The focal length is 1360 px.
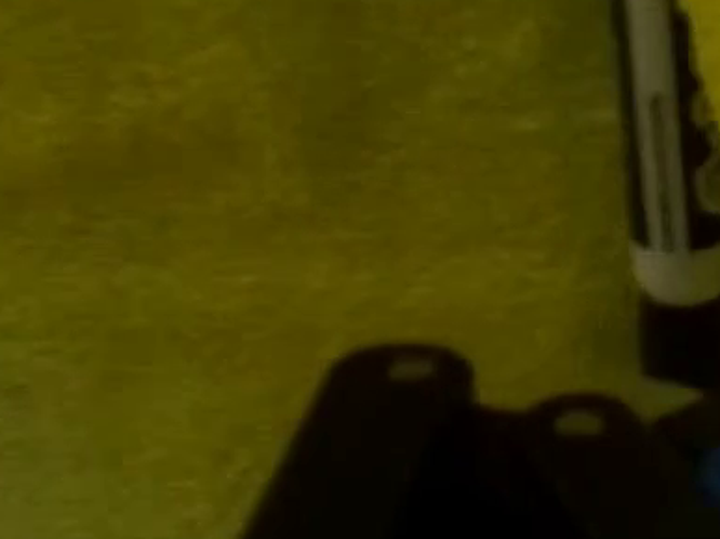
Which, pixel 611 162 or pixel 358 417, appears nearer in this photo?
pixel 358 417

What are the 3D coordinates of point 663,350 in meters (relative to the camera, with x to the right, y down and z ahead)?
(0.052, 0.014, 0.232)

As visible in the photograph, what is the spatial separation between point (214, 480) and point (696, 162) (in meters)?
0.12

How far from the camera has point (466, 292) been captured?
250 mm

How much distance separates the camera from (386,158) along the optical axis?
0.24 m

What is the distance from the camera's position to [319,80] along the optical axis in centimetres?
23.5

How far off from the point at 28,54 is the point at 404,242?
0.07 m

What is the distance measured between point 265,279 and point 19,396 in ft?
0.18

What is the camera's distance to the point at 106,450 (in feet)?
0.93

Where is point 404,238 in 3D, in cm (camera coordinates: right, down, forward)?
(0.8, -0.5, 24.7)

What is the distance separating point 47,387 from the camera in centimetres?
27.7

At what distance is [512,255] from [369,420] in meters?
0.13

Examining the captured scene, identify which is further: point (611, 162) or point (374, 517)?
point (611, 162)

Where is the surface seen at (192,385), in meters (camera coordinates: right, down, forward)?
(-0.030, 0.021, 0.271)

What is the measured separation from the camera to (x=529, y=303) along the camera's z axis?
0.25m

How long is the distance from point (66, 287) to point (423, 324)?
0.06 metres

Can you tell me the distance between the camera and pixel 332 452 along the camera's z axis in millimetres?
117

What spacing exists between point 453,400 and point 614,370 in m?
0.14

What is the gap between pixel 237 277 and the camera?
0.26 metres

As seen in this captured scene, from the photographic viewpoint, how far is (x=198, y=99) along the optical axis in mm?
240
